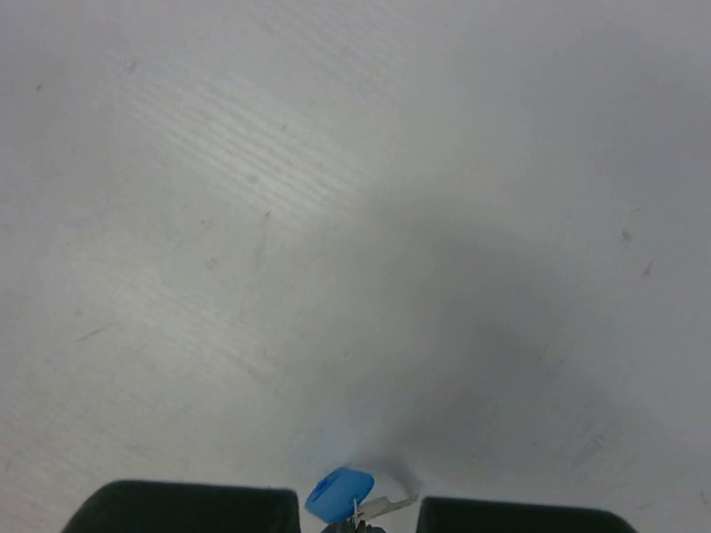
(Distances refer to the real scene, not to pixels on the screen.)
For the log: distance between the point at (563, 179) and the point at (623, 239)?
Somewhere around 36 mm.
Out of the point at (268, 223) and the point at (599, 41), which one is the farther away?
The point at (268, 223) is the farther one.
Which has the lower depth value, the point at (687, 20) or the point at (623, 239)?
The point at (687, 20) is closest.
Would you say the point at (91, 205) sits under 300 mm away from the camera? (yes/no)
Yes.
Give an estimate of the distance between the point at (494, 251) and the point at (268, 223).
Around 90 mm, point to point.
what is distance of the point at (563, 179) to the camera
Its depth is about 158 mm.
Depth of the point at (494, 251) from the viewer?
Depth: 172 mm.
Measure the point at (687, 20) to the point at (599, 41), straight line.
Just about 25 mm.
